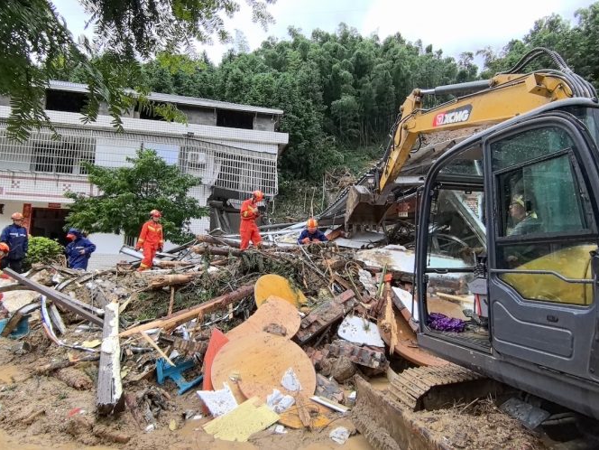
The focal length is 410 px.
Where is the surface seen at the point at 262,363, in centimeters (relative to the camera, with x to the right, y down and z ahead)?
(-39, 147, 439)

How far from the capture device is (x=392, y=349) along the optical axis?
5300 mm

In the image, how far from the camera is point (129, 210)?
435 inches

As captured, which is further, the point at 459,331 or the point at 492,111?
the point at 492,111

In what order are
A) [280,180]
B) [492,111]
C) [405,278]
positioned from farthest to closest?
1. [280,180]
2. [405,278]
3. [492,111]

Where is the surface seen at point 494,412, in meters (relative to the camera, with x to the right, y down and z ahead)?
(1.26, 1.21, 2.72)

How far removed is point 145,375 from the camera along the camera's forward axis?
4.57 m

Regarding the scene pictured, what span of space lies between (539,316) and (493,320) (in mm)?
377

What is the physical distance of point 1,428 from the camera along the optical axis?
11.4ft

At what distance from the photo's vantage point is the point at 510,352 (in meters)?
2.37

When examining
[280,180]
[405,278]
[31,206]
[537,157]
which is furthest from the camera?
[280,180]

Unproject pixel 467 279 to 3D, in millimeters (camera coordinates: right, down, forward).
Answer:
(1832, 595, 4583)

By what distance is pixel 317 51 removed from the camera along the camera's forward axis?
28.2 metres

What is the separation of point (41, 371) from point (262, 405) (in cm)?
261

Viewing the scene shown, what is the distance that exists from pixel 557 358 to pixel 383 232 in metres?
8.67

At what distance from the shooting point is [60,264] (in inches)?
385

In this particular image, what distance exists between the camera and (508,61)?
27133 mm

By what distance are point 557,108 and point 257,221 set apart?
1767 cm

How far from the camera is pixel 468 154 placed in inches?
125

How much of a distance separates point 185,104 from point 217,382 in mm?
16339

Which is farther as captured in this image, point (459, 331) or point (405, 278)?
point (405, 278)

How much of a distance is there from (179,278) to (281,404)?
295 cm
